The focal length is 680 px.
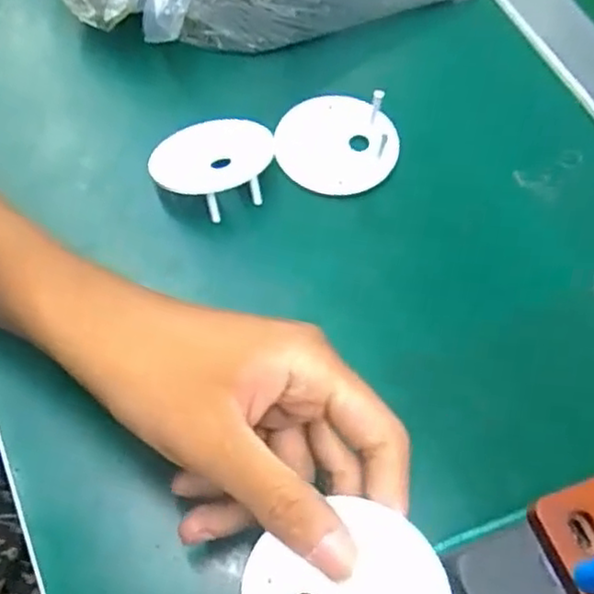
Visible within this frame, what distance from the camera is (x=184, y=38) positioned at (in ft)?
1.28

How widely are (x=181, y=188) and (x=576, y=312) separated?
198 millimetres

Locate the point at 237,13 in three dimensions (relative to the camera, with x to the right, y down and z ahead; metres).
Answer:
(-0.034, -0.154, 0.371)

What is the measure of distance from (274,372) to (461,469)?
0.13 metres

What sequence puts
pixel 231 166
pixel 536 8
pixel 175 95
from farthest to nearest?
pixel 536 8, pixel 175 95, pixel 231 166

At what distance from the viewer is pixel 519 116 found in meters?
0.40

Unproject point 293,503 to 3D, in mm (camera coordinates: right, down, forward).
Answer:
(-2, 64, 210)

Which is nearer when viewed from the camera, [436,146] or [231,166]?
[231,166]

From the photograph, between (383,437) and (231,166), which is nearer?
(383,437)

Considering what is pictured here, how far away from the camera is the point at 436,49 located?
0.41 m

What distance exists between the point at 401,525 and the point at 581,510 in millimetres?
57

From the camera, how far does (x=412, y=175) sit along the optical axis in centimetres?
37.6

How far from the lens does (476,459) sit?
0.31m

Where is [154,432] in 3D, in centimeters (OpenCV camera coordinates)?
(-4.8, 4.5, 22.0)

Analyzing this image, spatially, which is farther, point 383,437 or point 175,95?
point 175,95

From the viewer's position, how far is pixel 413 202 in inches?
14.26

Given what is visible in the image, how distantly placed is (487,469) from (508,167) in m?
0.16

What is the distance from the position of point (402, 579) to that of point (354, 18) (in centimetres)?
30.8

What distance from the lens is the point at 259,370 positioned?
0.22 m

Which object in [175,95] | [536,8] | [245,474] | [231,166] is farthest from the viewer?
[536,8]

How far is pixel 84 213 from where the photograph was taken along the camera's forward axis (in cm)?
34.1

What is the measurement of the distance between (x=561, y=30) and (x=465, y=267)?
0.601ft

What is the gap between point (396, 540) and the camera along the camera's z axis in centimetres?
21.9
